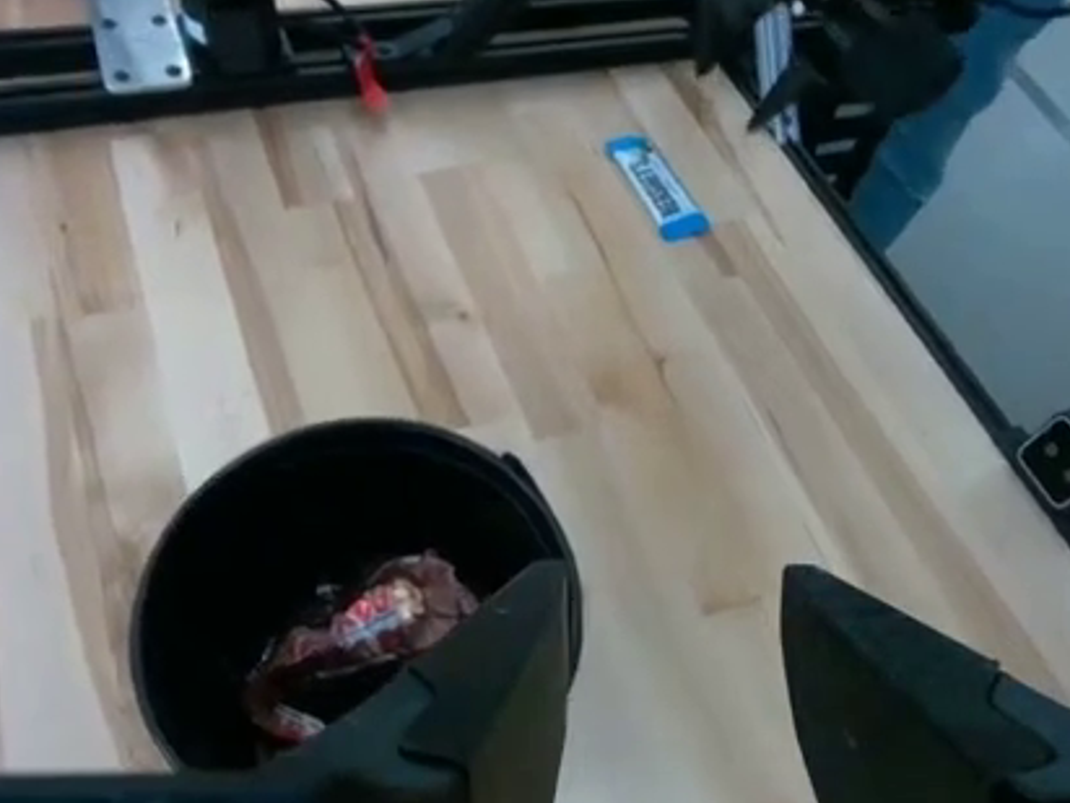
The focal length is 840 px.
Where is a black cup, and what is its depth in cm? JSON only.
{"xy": [367, 492], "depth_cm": 34.4}
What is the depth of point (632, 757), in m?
0.384
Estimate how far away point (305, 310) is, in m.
0.481
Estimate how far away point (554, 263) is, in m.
0.535
